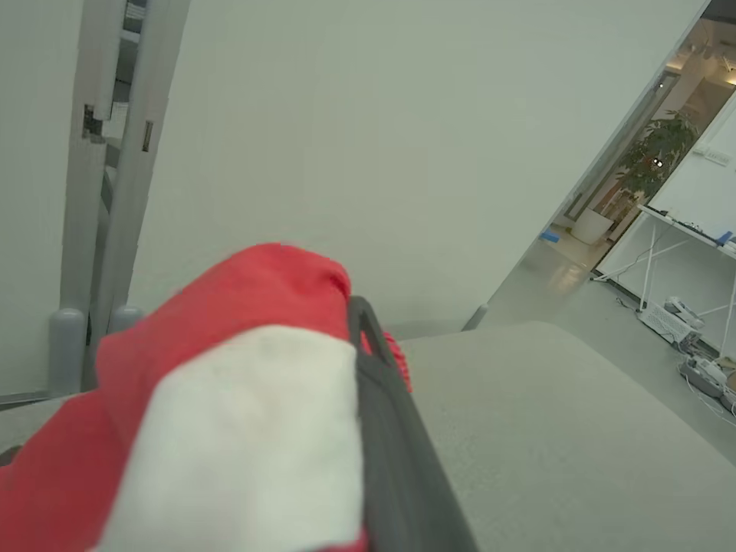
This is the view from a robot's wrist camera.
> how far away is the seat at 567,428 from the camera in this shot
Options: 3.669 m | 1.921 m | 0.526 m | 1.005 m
0.526 m
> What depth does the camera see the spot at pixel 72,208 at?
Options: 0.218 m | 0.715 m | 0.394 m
0.394 m
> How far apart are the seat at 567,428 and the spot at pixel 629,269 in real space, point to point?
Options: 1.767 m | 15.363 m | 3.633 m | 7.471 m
3.633 m
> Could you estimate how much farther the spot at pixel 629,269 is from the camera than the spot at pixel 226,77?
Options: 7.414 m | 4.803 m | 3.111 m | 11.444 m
3.111 m
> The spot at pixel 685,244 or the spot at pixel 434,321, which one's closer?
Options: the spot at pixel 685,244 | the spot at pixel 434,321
the spot at pixel 434,321
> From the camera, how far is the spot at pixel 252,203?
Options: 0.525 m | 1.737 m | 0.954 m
0.525 m
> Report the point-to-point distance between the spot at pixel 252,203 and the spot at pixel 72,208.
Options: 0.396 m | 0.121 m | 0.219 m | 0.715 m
0.219 m
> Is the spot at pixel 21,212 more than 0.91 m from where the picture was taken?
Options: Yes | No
No
